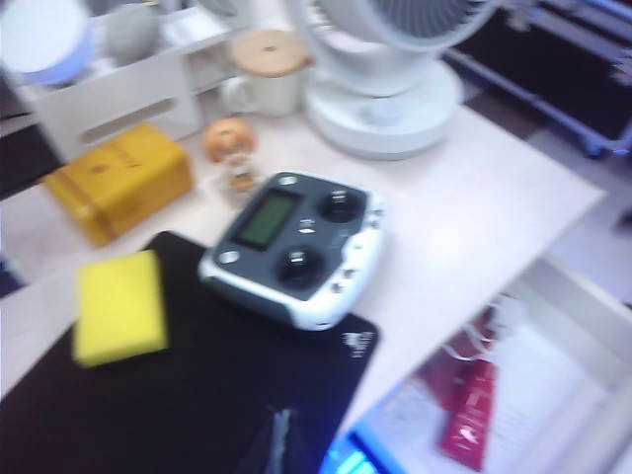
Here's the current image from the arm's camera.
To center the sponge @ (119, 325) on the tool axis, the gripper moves 0.176 metres to the left and 0.184 metres down.
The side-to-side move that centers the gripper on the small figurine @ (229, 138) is 0.094 metres to the left.
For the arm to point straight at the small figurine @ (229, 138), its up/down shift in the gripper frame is 0.057 metres down.
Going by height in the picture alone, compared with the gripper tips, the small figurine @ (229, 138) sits higher.
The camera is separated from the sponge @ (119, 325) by 0.402 metres.
